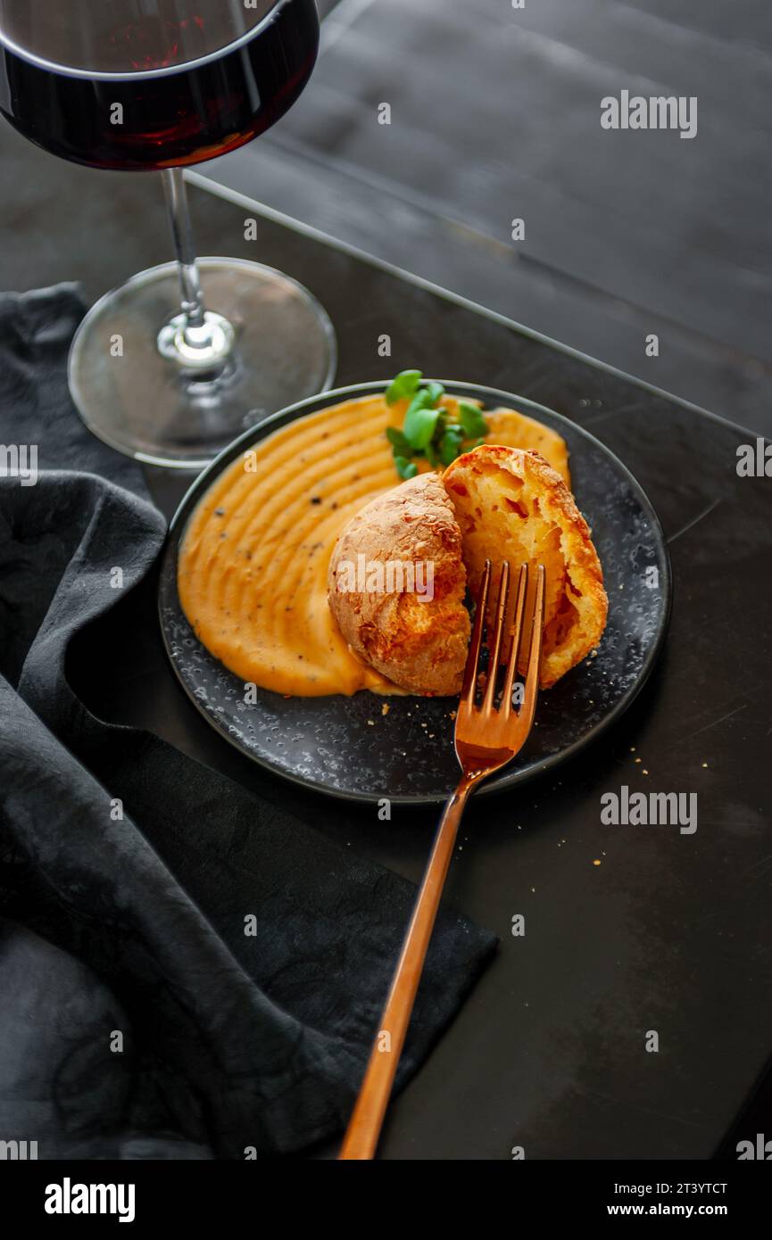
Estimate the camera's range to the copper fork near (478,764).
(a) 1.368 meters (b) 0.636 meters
b
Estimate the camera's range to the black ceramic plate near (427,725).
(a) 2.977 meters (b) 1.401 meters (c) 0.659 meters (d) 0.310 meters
c
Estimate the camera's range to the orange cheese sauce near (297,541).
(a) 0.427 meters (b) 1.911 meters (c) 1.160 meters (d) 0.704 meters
d
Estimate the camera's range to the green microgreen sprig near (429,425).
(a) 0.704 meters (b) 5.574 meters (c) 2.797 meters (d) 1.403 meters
a
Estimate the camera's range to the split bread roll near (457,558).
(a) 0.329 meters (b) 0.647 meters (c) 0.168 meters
b
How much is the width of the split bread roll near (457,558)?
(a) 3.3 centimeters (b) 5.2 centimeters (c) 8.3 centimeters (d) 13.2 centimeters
c
